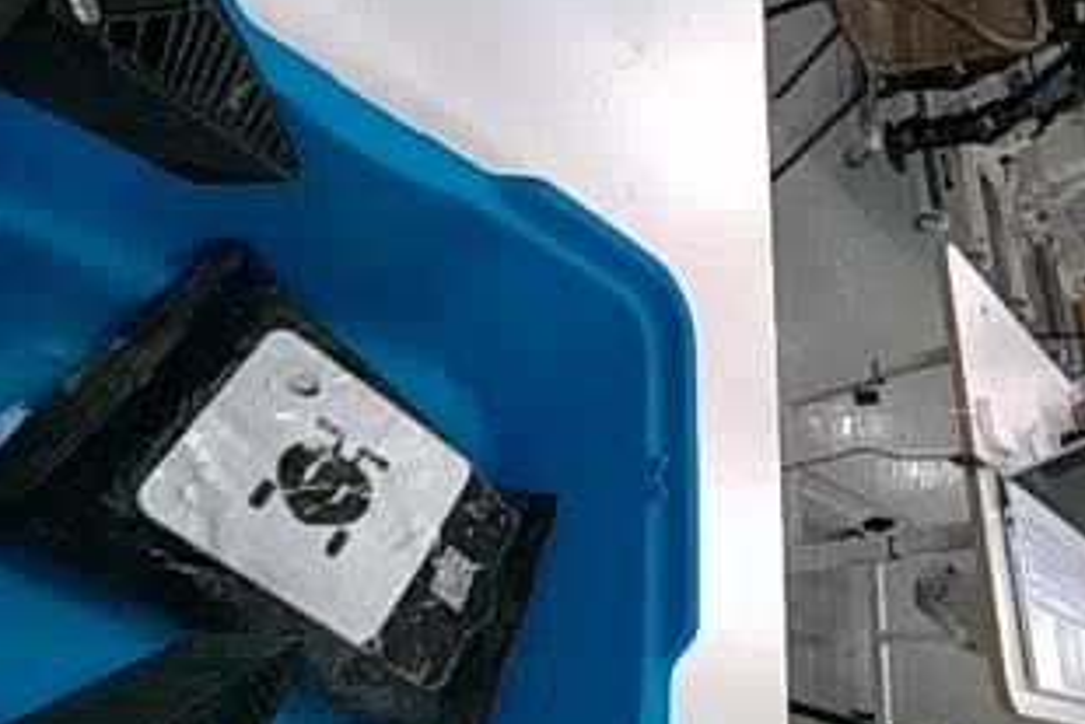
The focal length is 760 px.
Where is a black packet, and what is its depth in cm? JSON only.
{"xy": [222, 466], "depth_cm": 17.6}
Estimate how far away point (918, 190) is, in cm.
329.4
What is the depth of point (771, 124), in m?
2.38
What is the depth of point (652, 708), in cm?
21.2
